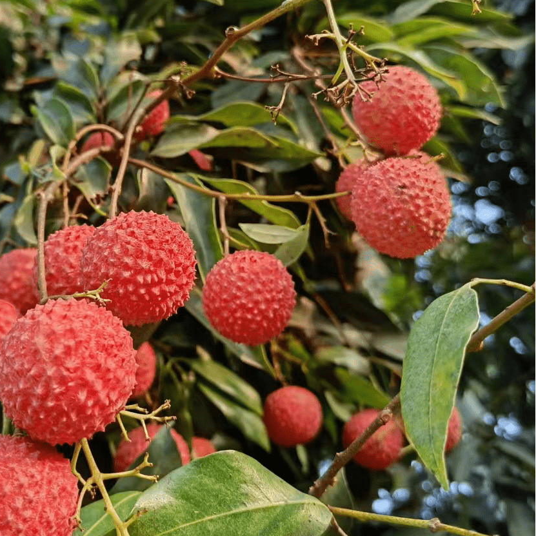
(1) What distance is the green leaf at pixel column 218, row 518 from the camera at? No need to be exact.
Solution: The camera is 24 centimeters from the green leaf at pixel column 218, row 518.
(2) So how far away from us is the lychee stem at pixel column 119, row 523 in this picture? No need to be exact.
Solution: Depth: 23 centimeters.
